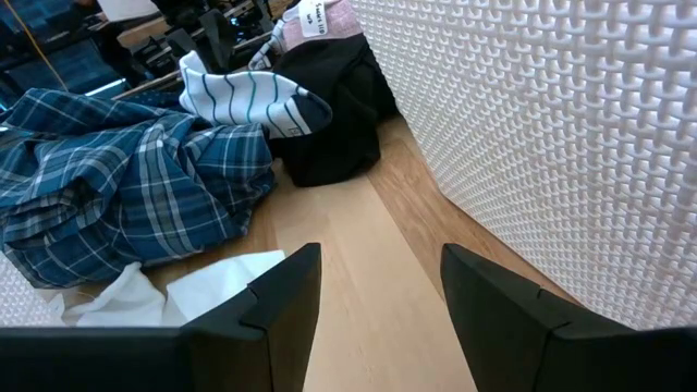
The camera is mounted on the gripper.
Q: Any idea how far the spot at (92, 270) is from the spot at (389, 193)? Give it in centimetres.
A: 23.9
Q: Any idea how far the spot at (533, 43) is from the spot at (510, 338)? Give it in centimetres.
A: 8.0
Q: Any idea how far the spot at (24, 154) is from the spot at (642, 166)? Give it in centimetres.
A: 38.4
